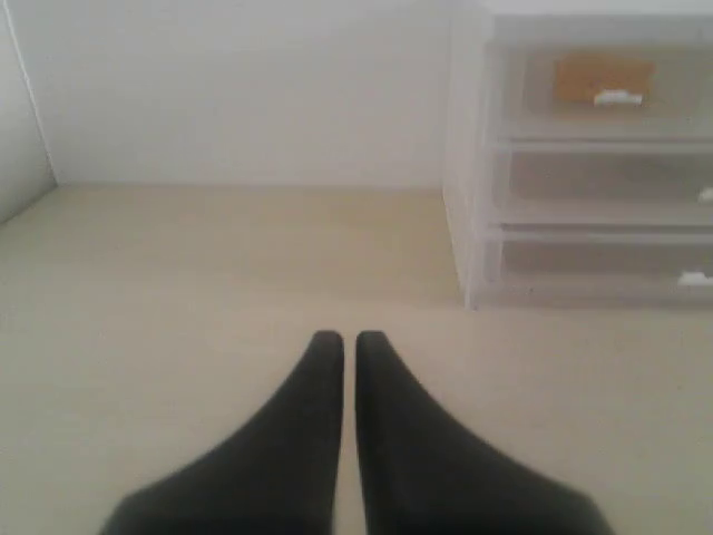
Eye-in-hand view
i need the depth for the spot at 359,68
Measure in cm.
About 50 centimetres
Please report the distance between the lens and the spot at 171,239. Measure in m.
About 0.46 metres
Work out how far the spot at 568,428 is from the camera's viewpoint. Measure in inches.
About 11 inches
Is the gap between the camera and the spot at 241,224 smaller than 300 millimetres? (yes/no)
No
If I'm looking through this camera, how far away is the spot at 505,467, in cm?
About 6 centimetres
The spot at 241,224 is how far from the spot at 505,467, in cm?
About 44 centimetres
